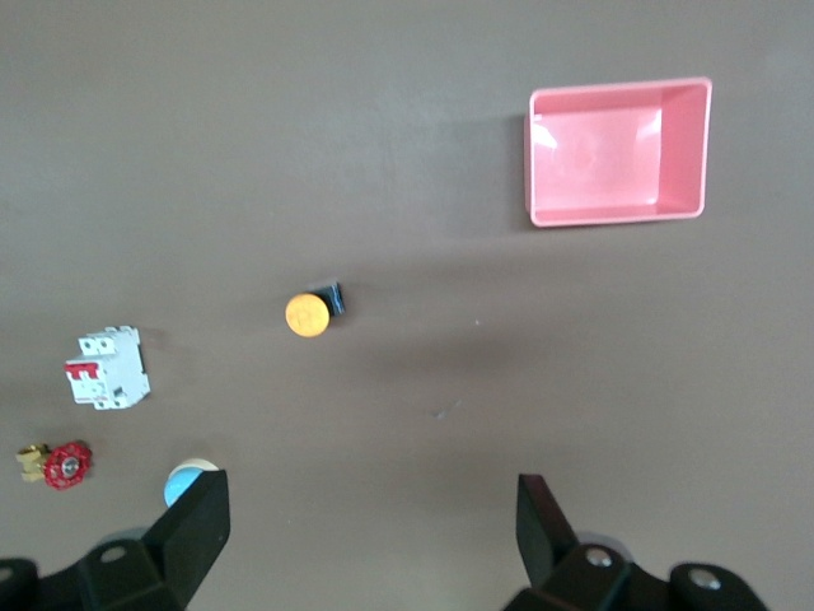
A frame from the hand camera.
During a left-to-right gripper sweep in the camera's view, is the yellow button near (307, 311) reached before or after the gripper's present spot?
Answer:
before
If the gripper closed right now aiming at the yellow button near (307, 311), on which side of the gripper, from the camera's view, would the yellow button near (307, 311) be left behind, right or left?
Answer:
left
